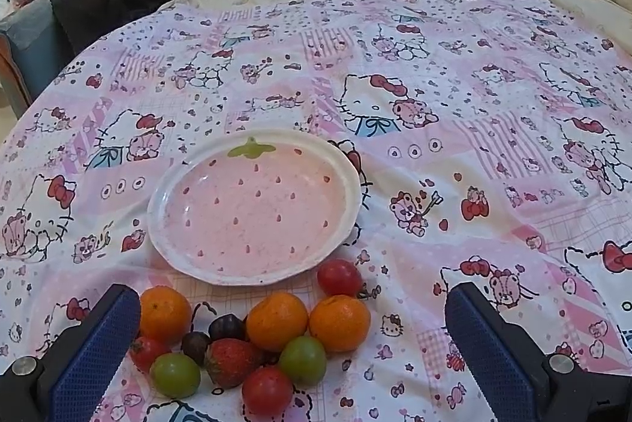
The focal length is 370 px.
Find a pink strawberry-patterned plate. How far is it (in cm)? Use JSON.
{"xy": [253, 208], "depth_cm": 35.9}
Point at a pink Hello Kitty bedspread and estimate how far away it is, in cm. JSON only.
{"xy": [519, 159], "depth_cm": 32.4}
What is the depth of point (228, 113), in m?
0.461
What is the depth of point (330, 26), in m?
0.638
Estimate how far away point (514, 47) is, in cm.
52.1
